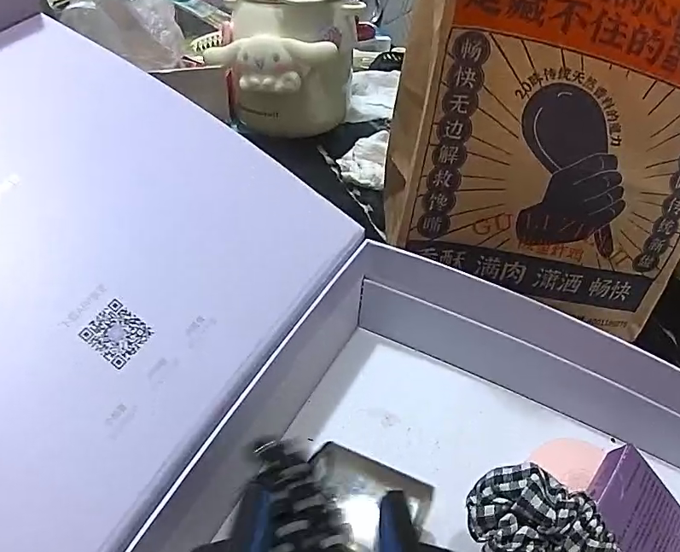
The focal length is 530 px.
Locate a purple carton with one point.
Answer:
[656,525]

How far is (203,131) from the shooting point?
22.3 cm

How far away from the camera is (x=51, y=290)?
0.16m

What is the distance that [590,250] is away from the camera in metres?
0.23

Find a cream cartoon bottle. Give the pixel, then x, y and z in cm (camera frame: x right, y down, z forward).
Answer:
[292,39], at (-3.1, -16.6, 33.8)

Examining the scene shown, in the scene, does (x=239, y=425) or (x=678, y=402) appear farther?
(x=678, y=402)

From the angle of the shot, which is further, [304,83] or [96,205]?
[304,83]

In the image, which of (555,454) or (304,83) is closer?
(555,454)

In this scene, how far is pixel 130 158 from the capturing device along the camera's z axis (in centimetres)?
19.8

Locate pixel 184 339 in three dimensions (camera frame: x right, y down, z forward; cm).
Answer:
(-5.2, 2.0, 16.8)

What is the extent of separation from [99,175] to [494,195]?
165 millimetres

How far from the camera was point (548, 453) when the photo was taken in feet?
0.63

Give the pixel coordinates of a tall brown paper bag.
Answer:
(578,90)

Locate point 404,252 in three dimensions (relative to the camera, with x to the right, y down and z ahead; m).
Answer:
(0.028, -0.011, 0.227)

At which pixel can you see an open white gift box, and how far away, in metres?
(569,361), 0.215 metres

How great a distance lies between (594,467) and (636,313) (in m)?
0.11

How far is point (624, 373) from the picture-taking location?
0.20m

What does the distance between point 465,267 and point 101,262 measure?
0.16 m

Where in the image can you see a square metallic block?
(374, 480)

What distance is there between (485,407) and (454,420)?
18 millimetres

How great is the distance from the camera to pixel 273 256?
20.2 cm

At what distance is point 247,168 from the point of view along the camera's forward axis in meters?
0.22
